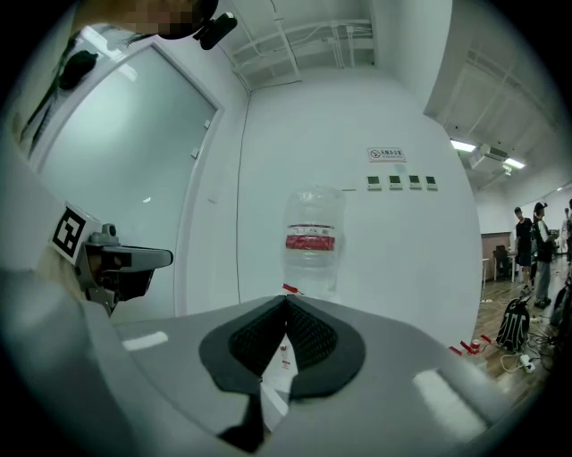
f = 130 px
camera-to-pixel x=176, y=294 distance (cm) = 70
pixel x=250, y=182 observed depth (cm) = 101
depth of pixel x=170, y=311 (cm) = 67
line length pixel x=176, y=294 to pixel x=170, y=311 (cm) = 15
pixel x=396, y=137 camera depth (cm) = 71
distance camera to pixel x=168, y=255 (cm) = 17
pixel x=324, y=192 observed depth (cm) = 54
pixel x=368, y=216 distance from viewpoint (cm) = 70
